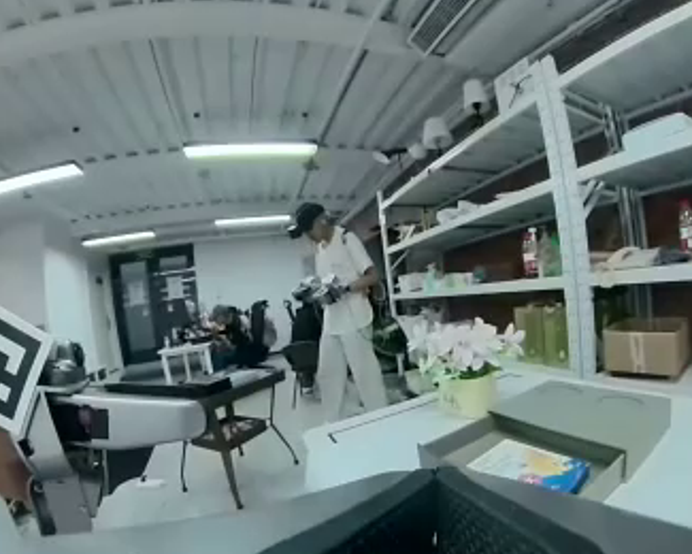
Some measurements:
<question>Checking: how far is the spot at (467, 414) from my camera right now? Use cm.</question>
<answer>53.8</answer>
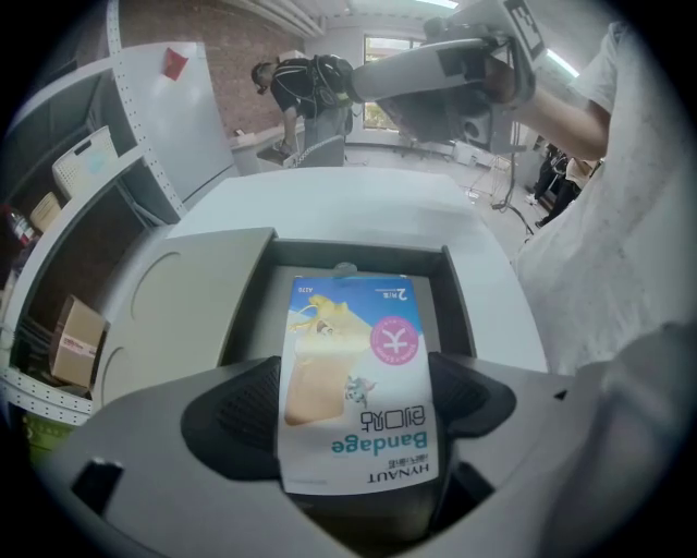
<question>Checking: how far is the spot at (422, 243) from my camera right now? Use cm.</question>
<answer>18.5</answer>
